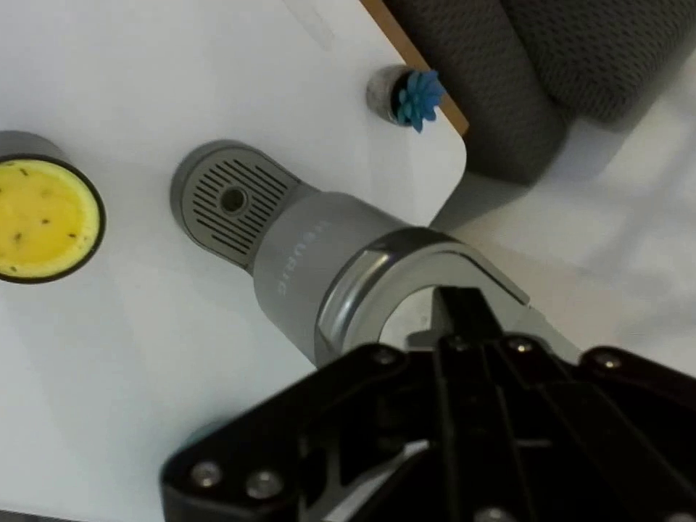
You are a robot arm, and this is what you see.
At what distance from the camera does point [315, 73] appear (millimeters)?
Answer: 554
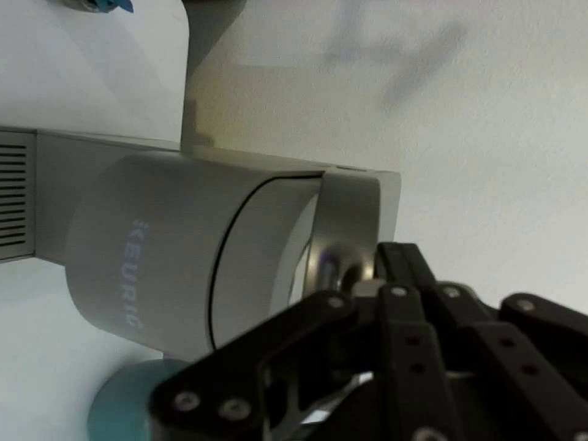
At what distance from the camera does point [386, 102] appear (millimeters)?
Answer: 725
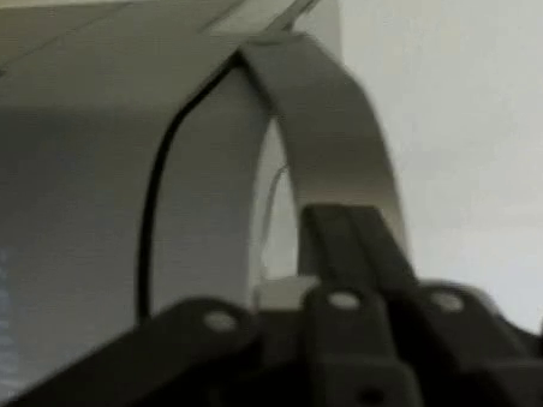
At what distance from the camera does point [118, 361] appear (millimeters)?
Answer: 110
